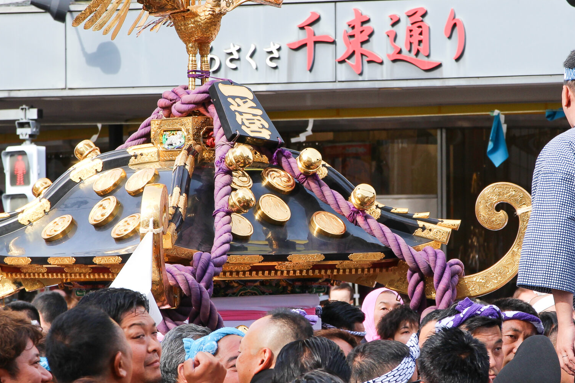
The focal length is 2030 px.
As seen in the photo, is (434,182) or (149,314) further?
(434,182)

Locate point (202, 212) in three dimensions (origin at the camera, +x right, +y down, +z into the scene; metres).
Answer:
(-0.38, 0.09, 9.11)

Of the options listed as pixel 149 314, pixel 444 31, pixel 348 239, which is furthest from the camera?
pixel 444 31

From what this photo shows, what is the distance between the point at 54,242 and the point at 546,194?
138 inches

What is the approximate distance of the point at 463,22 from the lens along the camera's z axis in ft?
61.8

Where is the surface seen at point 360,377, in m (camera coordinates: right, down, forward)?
(0.23, 0.59, 6.38)

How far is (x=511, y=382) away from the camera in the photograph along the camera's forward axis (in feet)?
18.8

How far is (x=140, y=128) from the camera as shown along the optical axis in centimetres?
1027

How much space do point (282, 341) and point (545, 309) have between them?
4.34m

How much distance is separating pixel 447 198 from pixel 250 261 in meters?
13.6

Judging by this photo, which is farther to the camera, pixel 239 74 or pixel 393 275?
pixel 239 74

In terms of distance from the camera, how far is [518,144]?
72.3 ft

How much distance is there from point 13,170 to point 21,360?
1252 centimetres

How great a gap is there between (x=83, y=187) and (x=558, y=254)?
414 cm

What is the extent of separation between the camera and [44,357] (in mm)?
7295

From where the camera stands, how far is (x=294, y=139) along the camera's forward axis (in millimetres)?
22380

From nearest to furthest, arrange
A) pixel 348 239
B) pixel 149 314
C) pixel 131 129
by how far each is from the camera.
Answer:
1. pixel 149 314
2. pixel 348 239
3. pixel 131 129

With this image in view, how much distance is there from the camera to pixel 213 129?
969cm

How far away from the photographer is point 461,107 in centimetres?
2149

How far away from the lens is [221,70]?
1991 cm

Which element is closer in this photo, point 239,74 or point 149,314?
point 149,314

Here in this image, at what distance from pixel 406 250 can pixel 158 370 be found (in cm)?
191

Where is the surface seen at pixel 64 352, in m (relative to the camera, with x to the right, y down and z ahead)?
(-0.70, 0.50, 6.37)
